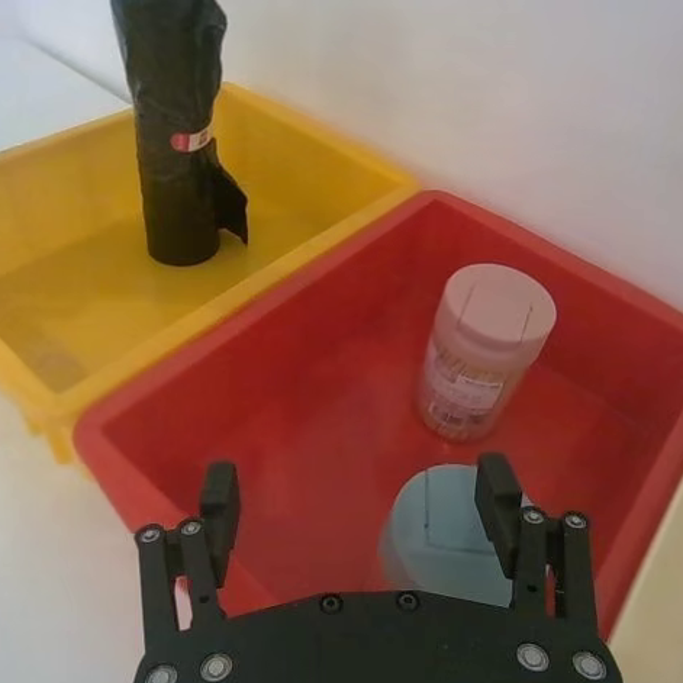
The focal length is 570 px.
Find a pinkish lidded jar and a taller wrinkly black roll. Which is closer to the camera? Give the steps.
Pinkish lidded jar: pixel (485, 350), depth ≈ 24.2 cm
Taller wrinkly black roll: pixel (176, 131), depth ≈ 29.4 cm
Depths: 24.2 < 29.4
Answer: pinkish lidded jar
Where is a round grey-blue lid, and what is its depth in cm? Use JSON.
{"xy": [448, 530], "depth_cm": 17.4}
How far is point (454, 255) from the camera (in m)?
0.335
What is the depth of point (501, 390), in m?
0.262
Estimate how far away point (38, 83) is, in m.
0.520
